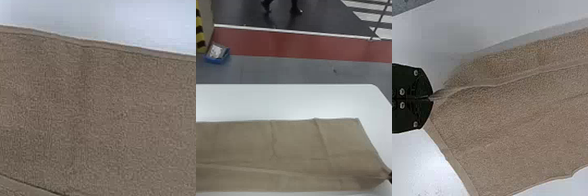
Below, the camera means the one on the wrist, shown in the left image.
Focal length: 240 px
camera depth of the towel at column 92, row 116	25.2 cm
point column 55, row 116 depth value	24.0 cm
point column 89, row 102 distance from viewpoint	25.5 cm
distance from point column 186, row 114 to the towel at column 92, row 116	10.8 cm
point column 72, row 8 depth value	28.2 cm
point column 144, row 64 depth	28.8 cm
